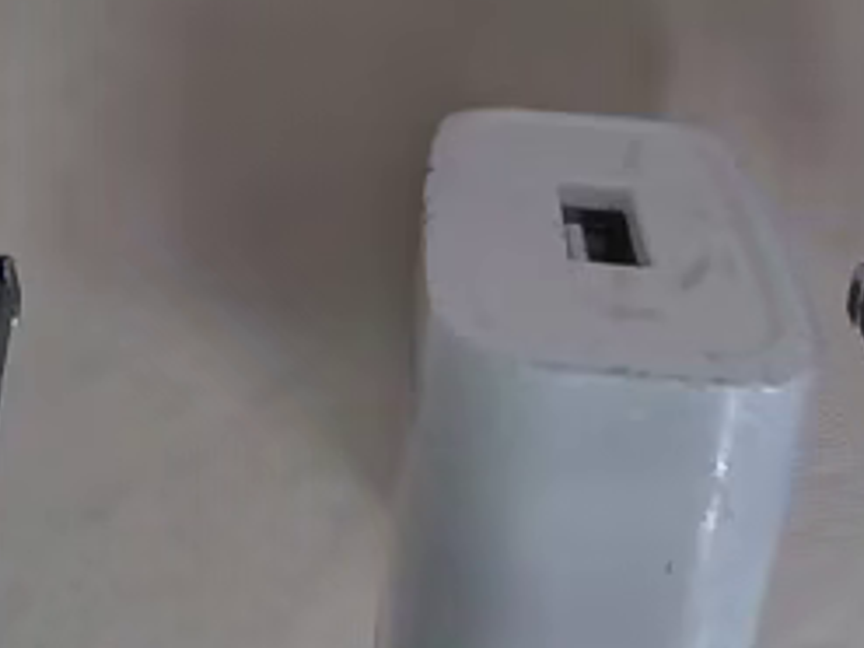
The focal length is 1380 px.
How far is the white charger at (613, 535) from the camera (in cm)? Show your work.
Real size: about 2.3 cm
Opposite edges: (396, 513), (776, 553)
Size in pixels = sqrt((776 - 396)^2 + (553 - 513)^2) = 382 px
Depth = focal length * real size / size in pixels = 1380 * 2.3 / 382 = 8.3 cm
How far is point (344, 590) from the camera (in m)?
0.13
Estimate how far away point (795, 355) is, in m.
0.08
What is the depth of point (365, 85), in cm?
11.0
